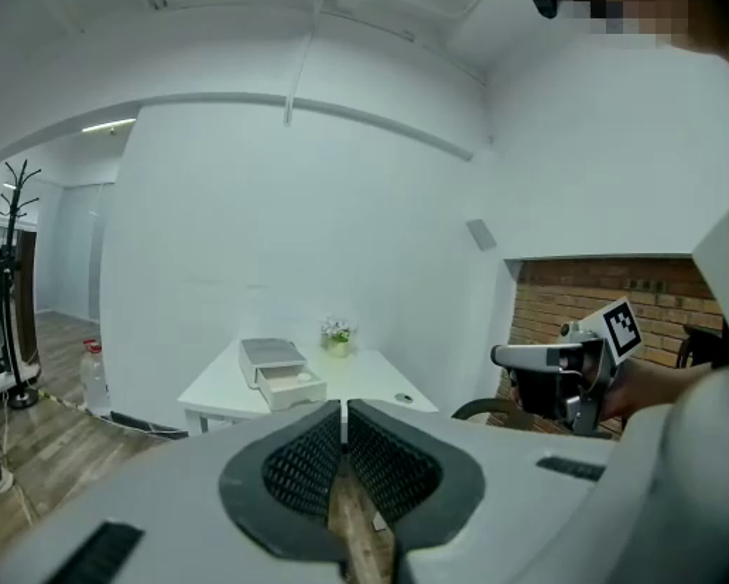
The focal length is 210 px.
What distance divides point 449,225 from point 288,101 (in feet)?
4.079

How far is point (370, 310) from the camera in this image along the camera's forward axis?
122.9cm

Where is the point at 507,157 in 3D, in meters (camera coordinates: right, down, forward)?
(1.042, -0.950, 1.258)

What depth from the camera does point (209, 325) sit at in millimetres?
965

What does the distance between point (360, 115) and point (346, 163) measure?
347 millimetres

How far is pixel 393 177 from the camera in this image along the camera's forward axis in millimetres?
1215

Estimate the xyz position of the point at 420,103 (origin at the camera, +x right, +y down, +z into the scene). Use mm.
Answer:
(410, -1273, 1177)

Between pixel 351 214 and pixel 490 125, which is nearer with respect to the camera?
pixel 351 214

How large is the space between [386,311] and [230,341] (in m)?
0.899

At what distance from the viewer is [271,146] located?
0.993m

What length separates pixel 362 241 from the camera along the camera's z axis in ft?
3.886

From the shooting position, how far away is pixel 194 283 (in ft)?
3.042

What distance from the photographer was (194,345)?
942 millimetres

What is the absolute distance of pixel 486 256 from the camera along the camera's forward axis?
55.20 inches

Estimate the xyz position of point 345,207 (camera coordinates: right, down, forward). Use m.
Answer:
(-0.100, -0.474, 1.142)

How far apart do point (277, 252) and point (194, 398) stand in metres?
0.788

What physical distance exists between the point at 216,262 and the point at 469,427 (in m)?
1.221

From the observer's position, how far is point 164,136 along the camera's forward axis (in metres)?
0.778

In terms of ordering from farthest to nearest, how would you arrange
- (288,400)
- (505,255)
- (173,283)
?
(505,255)
(173,283)
(288,400)

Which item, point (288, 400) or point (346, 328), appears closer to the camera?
point (288, 400)

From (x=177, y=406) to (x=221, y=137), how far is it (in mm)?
1634

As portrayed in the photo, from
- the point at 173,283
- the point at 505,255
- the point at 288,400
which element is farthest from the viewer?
the point at 505,255

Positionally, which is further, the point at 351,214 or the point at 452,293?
the point at 452,293
